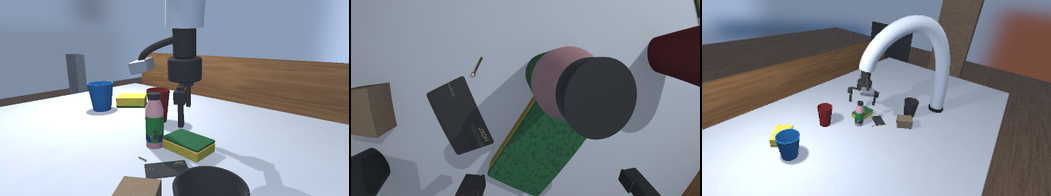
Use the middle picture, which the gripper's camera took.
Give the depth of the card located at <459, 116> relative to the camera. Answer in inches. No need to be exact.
7in

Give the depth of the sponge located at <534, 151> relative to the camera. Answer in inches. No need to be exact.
7in

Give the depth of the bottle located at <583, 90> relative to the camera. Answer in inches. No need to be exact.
2in

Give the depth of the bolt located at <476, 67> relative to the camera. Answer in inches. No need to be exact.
7in

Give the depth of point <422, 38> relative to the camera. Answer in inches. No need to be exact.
7in

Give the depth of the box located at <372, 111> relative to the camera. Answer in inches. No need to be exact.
5in

